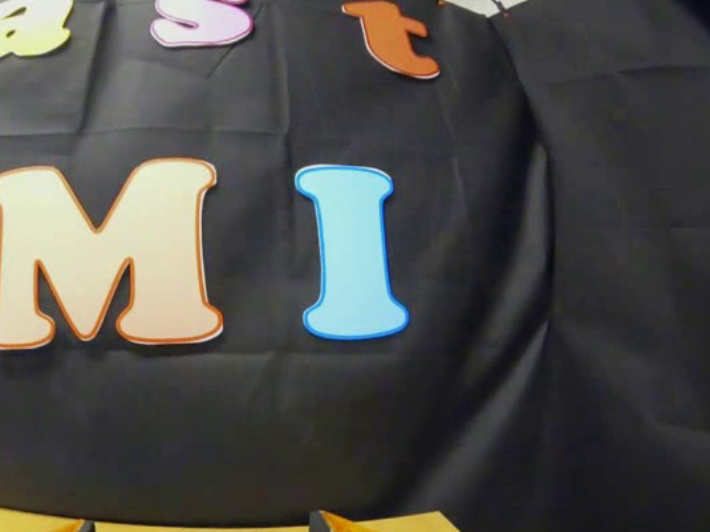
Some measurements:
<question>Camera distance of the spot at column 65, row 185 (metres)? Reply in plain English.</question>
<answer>From where the picture was taken, the spot at column 65, row 185 is about 0.504 m away.</answer>
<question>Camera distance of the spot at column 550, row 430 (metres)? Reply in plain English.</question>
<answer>From where the picture was taken, the spot at column 550, row 430 is about 0.757 m away.</answer>
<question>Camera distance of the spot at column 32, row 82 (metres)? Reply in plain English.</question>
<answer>From where the picture was taken, the spot at column 32, row 82 is about 0.515 m away.</answer>
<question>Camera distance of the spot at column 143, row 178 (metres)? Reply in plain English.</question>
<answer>From where the picture was taken, the spot at column 143, row 178 is about 0.561 m away.</answer>
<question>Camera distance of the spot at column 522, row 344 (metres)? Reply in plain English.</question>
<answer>From where the picture was taken, the spot at column 522, row 344 is about 0.796 m away.</answer>
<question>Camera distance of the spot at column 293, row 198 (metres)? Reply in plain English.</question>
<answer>From where the picture was taken, the spot at column 293, row 198 is about 0.652 m away.</answer>
